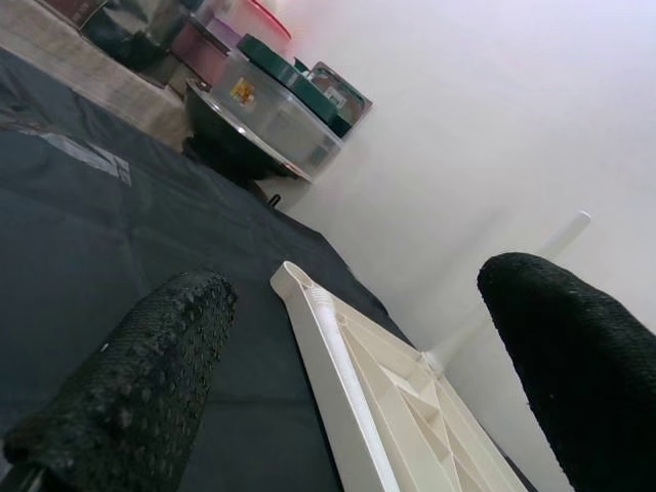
Depth to point [81, 172], please. In mm, please.
445

Guess how far point [163, 81] is from the lens. In mm, please.
1207

Is it point [208, 21] or point [224, 297] that's farther from the camera?
point [208, 21]

ok so point [319, 299] and point [329, 375], which one is further away from the camera in this shot
point [319, 299]

Roughly how far is point [319, 299] from point [329, 375] in the actual scene in mm?
140

